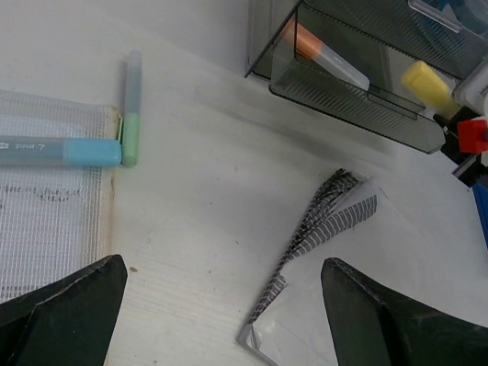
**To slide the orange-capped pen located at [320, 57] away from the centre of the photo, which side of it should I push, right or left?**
Left.

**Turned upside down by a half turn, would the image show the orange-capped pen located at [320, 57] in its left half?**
Yes.

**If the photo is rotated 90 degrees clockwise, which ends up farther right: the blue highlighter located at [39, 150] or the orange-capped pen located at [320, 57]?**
The orange-capped pen.

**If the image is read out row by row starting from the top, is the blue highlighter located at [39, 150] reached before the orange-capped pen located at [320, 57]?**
No.

